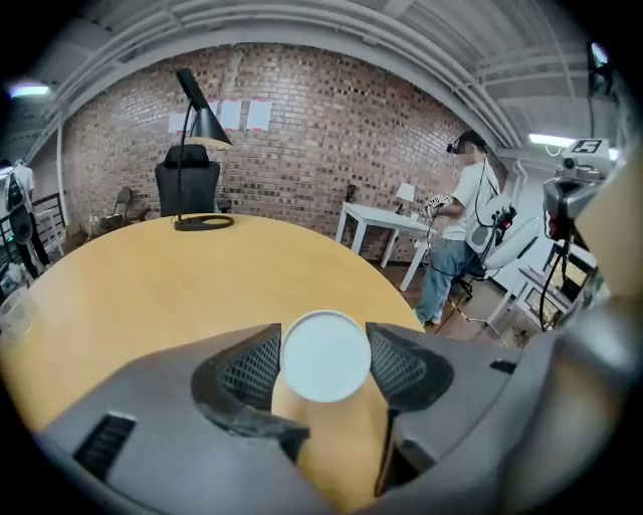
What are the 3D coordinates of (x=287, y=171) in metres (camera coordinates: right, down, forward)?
(-0.340, -0.791, 1.339)

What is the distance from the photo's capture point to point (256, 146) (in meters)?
1.169

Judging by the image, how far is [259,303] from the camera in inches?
8.50

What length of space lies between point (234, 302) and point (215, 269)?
107 mm

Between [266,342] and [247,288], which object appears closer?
[266,342]

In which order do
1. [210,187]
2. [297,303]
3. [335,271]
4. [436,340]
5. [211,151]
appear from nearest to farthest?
[436,340], [297,303], [335,271], [210,187], [211,151]

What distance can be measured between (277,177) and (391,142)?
1267 millimetres

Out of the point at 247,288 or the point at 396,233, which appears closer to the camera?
the point at 247,288

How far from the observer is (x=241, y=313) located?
0.627 ft

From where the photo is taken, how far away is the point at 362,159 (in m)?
1.399

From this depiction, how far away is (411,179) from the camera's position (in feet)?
5.195

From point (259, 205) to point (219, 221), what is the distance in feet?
3.452

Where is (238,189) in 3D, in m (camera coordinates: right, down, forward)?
(-0.831, -0.628, 1.316)

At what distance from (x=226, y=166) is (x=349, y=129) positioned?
124.1cm

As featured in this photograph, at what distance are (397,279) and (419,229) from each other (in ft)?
2.692

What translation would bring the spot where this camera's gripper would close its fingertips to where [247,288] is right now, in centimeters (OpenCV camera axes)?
(-13.6, 0.6, 12.9)

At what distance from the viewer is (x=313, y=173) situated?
139.3cm

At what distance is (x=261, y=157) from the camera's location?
4.026 ft

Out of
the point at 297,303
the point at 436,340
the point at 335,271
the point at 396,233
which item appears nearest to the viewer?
the point at 436,340

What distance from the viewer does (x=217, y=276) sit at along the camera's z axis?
9.71 inches

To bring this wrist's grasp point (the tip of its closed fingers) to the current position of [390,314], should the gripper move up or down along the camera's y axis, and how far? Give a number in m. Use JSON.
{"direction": "down", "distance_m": 0.052}

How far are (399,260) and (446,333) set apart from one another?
1.229 meters

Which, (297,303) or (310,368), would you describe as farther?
(297,303)

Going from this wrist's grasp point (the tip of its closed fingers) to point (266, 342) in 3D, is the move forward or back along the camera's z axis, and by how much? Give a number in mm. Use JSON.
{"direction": "back", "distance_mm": 35}

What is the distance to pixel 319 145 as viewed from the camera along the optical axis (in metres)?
1.273

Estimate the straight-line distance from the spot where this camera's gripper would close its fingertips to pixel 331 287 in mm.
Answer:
175

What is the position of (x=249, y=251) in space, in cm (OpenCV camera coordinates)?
(-17.9, -0.3, 34.8)
